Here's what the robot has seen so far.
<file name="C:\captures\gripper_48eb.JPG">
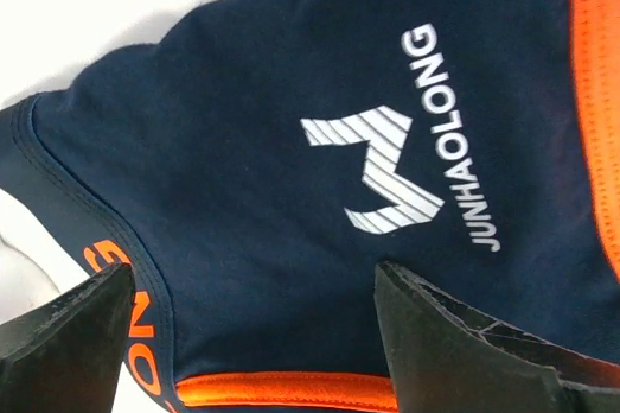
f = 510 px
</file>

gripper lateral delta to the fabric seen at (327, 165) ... 2.0 centimetres to the right
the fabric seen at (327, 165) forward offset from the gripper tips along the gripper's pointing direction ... 1.1 centimetres
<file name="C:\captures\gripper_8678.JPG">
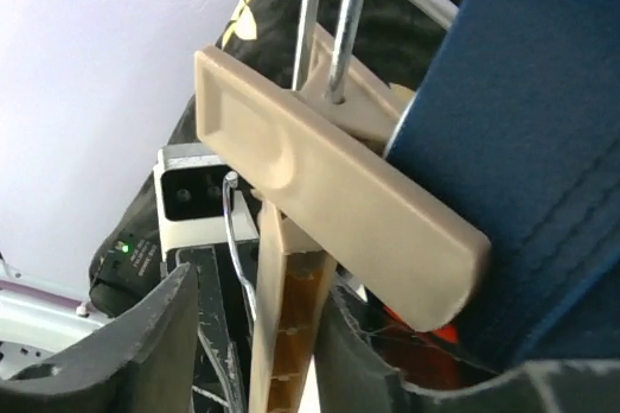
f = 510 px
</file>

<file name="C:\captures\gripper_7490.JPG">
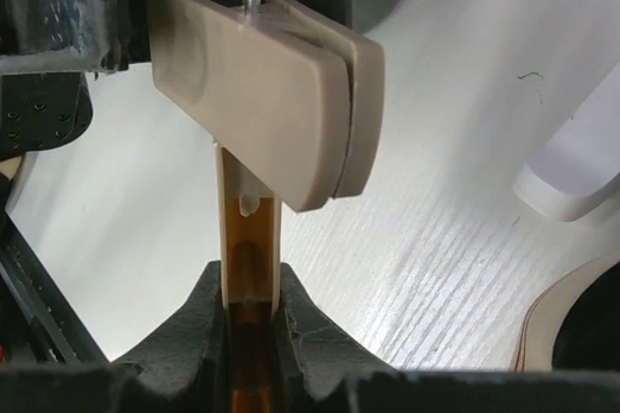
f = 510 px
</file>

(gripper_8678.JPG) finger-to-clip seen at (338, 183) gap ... 5.5 centimetres
